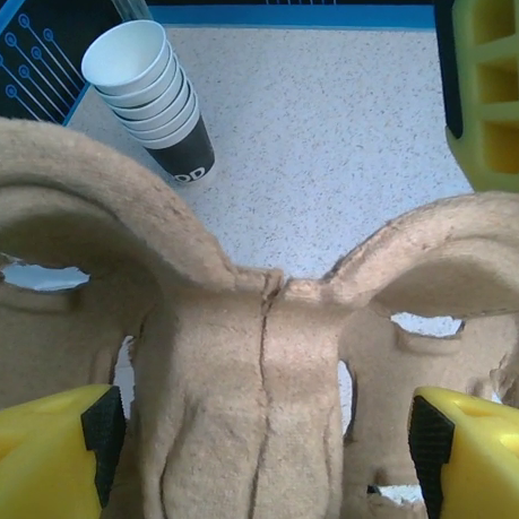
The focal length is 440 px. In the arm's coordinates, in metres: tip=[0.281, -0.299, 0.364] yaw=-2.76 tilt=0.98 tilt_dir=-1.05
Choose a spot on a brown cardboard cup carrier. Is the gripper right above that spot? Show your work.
Brown cardboard cup carrier: pixel (235, 431)
Where the gripper would land: (262, 408)
Gap right in the picture: about -0.001 m
Gap up in the picture: about -0.006 m
Picture right, in the arm's axes = (cos(yaw), sin(yaw)) = (cos(-2.76), sin(-2.76)) = (-0.928, -0.372)
Picture up, in the arm's axes = (-sin(yaw), cos(yaw)) = (0.372, -0.928)
Move = gap right * picture right + gap up * picture up = -0.001 * (-0.928, -0.372) + (-0.006) * (0.372, -0.928) = (-0.001, 0.006) m
Goal = tip + move = (0.281, -0.299) + (-0.001, 0.006) = (0.280, -0.293) m
Length of the move = sqrt((-0.001)^2 + 0.006^2) = 0.006 m
Lined up (within 0.02 m)? 0.006 < 0.02, so yes
